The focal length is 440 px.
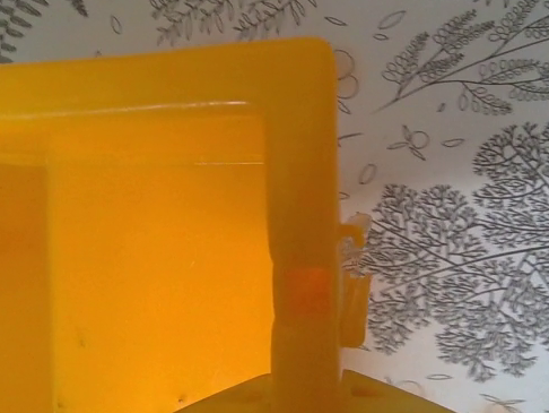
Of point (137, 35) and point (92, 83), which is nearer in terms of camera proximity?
point (92, 83)

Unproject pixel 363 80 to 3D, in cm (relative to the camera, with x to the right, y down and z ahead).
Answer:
(3.0, -4.2, 14.7)

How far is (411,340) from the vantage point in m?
0.149

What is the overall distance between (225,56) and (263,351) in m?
0.110

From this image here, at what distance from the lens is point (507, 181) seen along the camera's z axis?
13.9 cm

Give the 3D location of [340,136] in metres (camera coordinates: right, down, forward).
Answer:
(0.022, -0.024, 0.149)

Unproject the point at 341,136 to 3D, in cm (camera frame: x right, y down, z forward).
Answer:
(2.3, -2.4, 14.9)

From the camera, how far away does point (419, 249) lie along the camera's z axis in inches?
5.76

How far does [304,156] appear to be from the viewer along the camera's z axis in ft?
0.200

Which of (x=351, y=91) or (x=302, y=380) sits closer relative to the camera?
(x=302, y=380)

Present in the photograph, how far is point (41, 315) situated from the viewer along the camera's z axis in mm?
154

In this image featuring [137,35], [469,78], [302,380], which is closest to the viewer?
[302,380]

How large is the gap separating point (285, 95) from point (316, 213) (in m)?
0.017

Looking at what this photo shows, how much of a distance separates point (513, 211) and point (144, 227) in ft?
0.401

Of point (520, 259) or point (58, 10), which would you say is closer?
point (520, 259)

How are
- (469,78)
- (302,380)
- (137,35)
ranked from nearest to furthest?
(302,380)
(469,78)
(137,35)

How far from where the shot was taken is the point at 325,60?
0.061m

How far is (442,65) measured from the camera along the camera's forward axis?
14.1cm

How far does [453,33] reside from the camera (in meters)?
0.140

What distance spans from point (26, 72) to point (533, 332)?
0.156m

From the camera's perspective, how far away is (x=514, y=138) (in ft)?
0.453

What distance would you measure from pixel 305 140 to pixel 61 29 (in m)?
0.146
